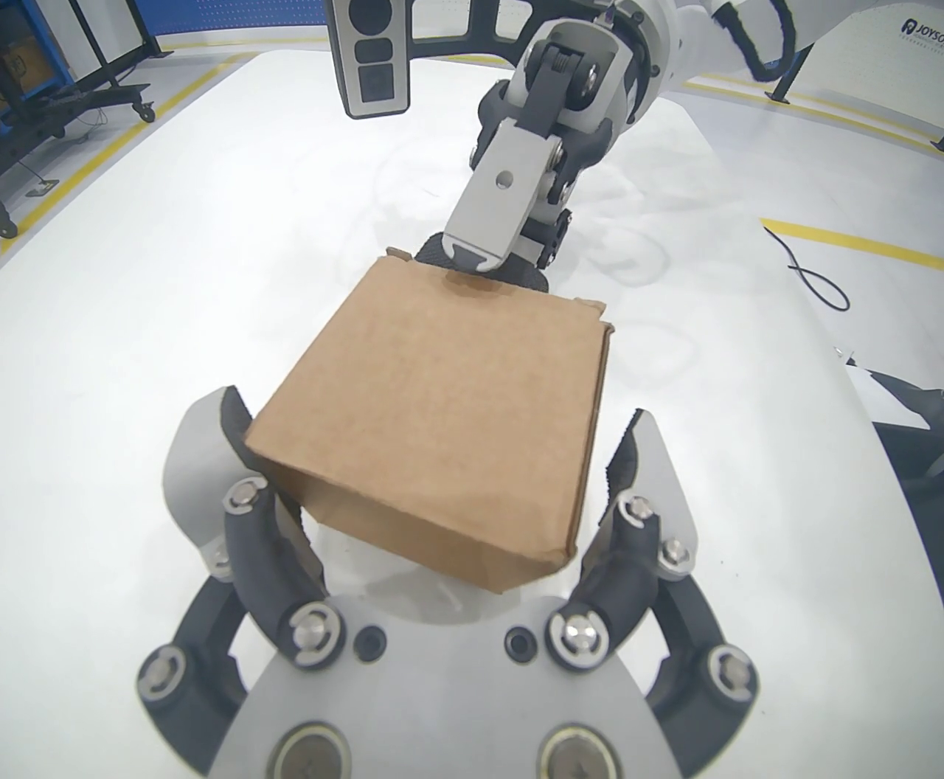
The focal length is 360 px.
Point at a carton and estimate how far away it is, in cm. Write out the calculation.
Location: (443, 414)
Edge pixels: (279, 386), (589, 457)
Size in the image = sqrt((589 - 279)^2 + (457 - 386)^2) = 318 px
Physical size ≈ 8.5 cm
Distance = focal length * physical size / size in the image = 360 * 8.5 / 318 = 9.6 cm
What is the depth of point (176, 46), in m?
2.294
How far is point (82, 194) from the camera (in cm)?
26.7
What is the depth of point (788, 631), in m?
0.138
